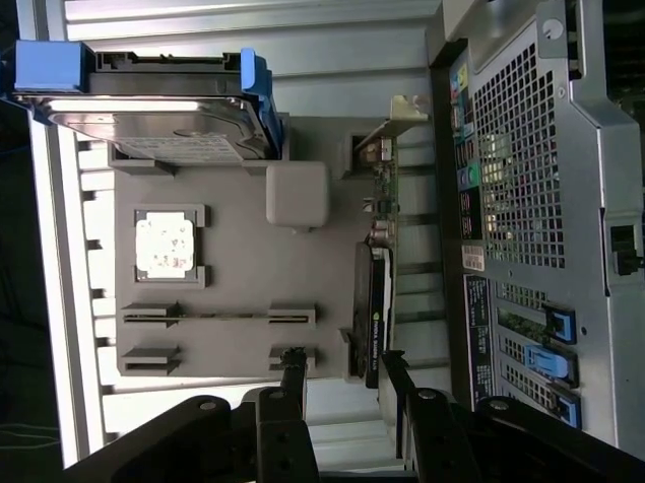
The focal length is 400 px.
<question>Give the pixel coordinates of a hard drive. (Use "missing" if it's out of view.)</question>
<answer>(159, 125)</answer>
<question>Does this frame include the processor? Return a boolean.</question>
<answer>True</answer>
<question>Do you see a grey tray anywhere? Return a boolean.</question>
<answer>True</answer>
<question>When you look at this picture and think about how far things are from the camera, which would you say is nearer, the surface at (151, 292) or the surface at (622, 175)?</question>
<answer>The surface at (622, 175).</answer>
